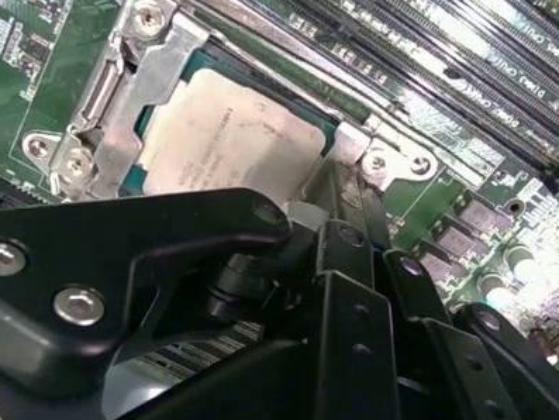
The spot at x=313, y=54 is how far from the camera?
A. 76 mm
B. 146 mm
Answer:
B
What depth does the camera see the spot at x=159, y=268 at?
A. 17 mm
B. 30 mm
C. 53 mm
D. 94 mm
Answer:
D
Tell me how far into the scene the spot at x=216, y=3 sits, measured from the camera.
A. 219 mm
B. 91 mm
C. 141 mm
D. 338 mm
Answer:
C
